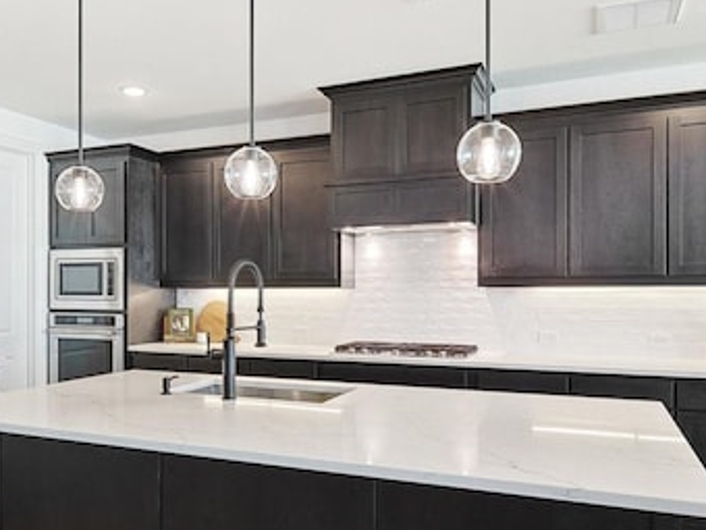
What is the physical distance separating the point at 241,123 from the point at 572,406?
3740 millimetres

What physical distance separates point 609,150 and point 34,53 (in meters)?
3.39

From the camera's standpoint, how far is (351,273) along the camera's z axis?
4.85 metres

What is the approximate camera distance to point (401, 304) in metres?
4.74

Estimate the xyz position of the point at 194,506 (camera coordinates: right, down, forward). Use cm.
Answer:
(-52, 78, 206)

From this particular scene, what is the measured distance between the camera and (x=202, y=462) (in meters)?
2.06

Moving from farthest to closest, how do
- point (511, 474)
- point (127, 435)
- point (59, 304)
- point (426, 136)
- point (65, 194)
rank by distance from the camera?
point (59, 304)
point (426, 136)
point (65, 194)
point (127, 435)
point (511, 474)

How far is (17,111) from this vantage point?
4890 millimetres

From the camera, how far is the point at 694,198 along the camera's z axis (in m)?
3.87

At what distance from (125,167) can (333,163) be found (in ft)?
5.56

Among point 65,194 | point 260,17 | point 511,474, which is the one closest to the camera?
point 511,474

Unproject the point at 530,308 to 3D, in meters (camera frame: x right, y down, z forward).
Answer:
(1.16, 0.29, 4.44)

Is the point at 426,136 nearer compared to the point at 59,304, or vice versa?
the point at 426,136

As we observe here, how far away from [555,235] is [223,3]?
2357mm

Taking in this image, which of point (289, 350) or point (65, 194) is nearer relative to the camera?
point (65, 194)

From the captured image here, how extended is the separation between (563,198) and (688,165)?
67 cm

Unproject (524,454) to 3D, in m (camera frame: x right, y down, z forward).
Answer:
(0.44, 0.49, 1.72)

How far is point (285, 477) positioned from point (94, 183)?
1567 mm

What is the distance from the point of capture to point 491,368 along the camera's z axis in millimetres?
3860

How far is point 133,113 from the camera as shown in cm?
500

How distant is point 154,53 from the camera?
3.76 m

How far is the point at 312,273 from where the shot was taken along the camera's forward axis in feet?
15.5
